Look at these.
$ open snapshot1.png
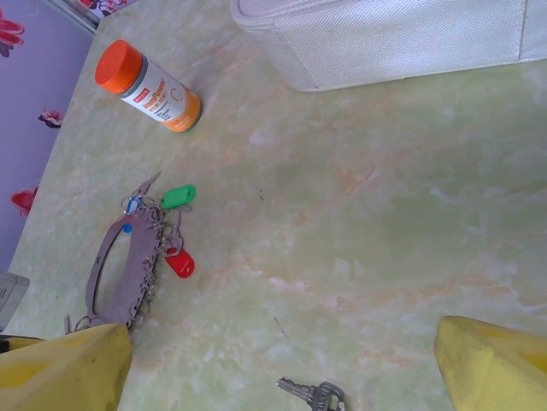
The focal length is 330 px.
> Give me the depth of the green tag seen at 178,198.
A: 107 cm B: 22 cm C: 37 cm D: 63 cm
C
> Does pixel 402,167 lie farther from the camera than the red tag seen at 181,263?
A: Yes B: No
B
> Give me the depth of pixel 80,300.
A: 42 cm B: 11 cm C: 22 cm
A
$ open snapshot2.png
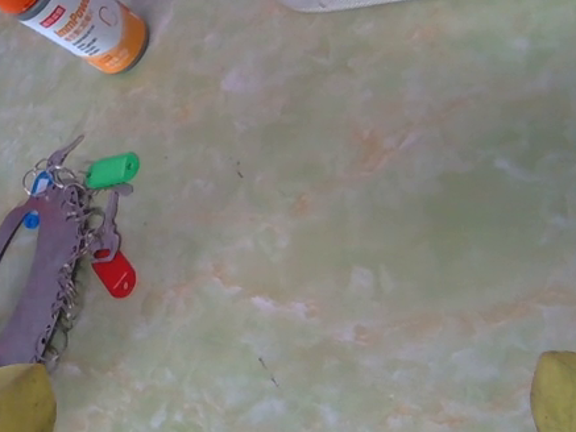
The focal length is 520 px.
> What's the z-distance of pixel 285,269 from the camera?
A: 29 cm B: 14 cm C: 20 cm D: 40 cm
A
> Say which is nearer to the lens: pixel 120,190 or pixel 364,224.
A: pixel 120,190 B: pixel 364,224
B
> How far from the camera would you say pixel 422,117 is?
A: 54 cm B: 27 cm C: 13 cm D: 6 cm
B
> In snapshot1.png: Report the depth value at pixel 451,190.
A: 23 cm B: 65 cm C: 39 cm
A
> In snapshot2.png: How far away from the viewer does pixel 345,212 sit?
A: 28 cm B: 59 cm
A
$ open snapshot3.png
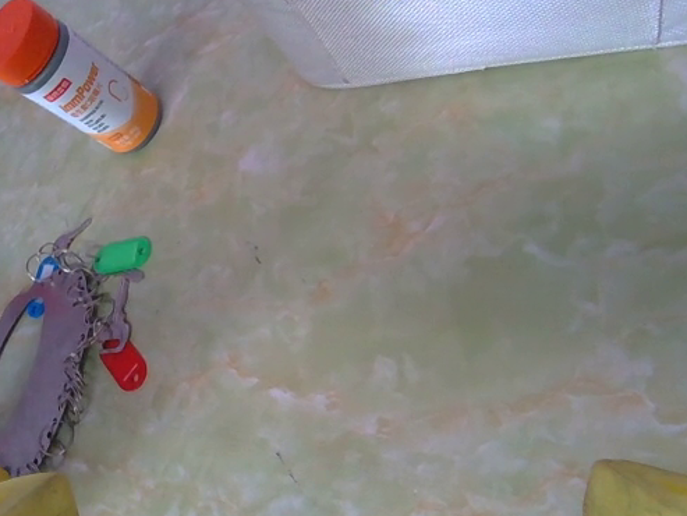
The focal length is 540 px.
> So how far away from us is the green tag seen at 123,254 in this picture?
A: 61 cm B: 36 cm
B
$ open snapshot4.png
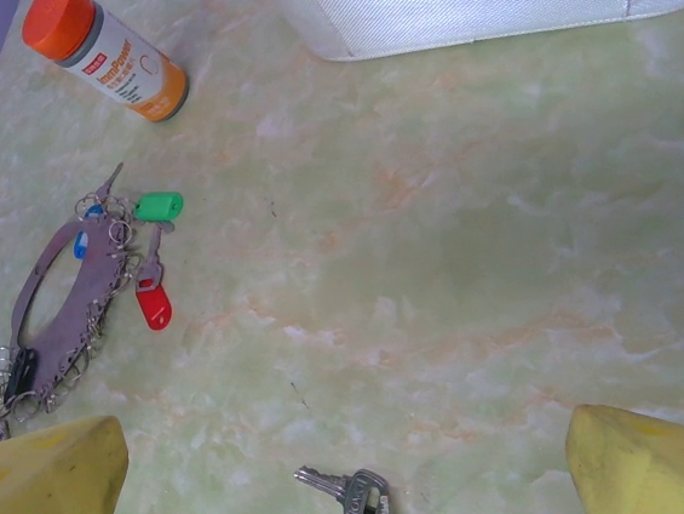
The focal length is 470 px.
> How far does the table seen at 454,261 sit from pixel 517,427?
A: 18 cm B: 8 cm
B
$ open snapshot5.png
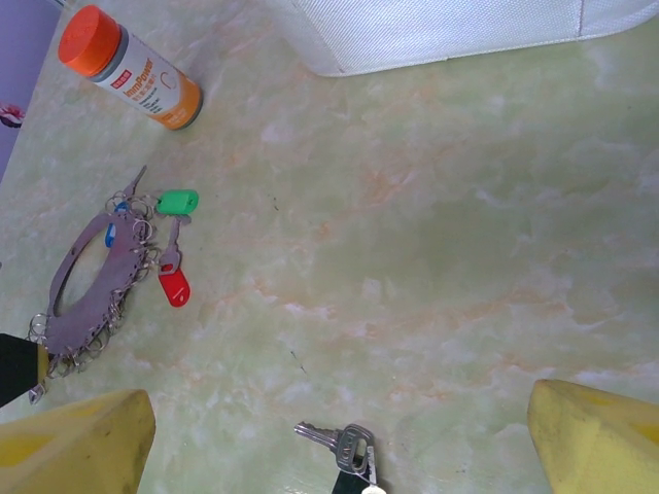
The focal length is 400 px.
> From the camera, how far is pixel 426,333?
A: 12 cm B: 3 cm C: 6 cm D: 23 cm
D
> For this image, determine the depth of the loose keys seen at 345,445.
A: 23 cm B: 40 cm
A
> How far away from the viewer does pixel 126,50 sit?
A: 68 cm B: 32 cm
B
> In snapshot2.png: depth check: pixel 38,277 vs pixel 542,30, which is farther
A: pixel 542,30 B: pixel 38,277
B
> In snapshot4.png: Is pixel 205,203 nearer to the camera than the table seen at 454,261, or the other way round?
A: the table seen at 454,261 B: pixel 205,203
A
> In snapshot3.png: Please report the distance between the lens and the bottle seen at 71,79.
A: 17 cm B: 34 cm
B
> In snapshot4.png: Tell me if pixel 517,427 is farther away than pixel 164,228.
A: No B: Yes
A
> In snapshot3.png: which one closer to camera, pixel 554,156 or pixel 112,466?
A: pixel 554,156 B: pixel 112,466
A
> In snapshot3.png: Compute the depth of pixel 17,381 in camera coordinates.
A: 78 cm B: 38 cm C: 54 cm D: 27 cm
B
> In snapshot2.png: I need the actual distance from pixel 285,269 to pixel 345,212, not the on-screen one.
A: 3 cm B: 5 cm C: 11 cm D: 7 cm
B
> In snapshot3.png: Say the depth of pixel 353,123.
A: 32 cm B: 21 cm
A
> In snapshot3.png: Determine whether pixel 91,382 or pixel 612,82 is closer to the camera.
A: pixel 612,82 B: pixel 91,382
A
